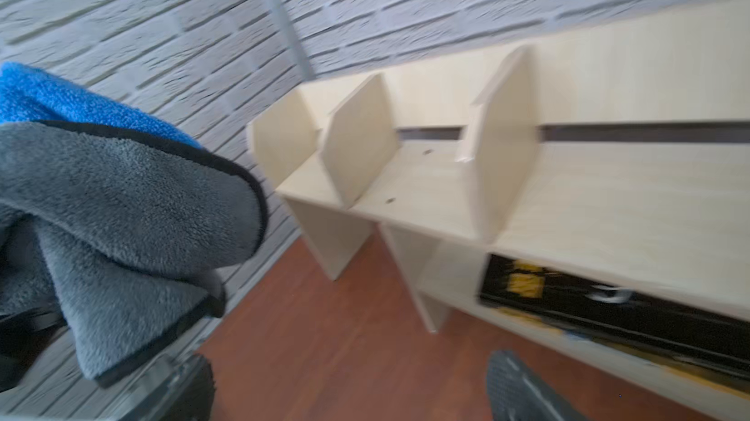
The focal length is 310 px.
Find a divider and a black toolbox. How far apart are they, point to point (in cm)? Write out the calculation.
Divider: pixel (499, 147), depth ~ 26.5 cm
Black toolbox: pixel (595, 310), depth ~ 29.0 cm
Gap in the image plane ~ 17.4 cm
Depth gap = 29.0 - 26.5 = 2.5 cm
Total distance = sqrt(gap in the image plane**2 + depth gap**2) = sqrt(17.4**2 + 2.5**2) = 17.6 cm
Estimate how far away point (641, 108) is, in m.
0.256
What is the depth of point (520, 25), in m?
0.501
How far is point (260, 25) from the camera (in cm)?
79.8
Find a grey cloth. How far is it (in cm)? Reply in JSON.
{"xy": [92, 217], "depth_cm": 11.4}
